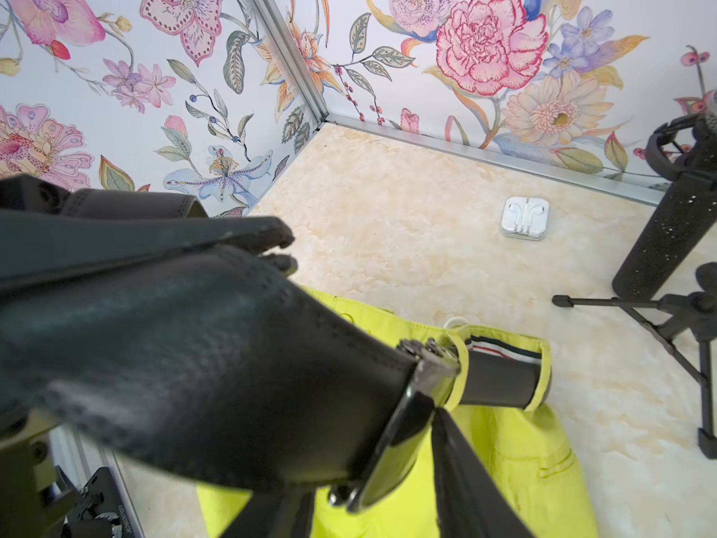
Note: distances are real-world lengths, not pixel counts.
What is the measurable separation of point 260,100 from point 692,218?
73.4cm

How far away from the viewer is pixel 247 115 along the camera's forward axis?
2.198 feet

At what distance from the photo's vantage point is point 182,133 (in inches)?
23.46

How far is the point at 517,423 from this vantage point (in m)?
0.259

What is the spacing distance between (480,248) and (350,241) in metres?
0.217

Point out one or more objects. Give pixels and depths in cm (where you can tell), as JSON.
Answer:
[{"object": "metal buckle", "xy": [419, 387]}, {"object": "belt", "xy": [214, 363]}, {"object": "small tripod", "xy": [703, 321], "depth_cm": 23.4}, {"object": "white earphone case", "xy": [524, 218], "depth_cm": 40.9}, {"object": "striped inner waistband", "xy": [503, 346]}]

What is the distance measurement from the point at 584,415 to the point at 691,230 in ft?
0.628

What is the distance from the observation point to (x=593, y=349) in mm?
327

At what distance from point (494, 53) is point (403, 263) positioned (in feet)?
0.971

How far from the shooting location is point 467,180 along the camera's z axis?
490mm

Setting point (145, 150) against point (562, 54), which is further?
point (145, 150)

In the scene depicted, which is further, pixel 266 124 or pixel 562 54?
pixel 266 124

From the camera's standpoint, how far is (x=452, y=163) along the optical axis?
20.33 inches

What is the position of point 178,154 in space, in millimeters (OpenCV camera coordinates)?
(-354, -211, 607)

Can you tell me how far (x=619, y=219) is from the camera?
0.372 meters

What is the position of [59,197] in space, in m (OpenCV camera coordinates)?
(-0.100, -0.023, 0.106)

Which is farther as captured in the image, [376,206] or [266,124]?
[266,124]

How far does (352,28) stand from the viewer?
0.506 metres
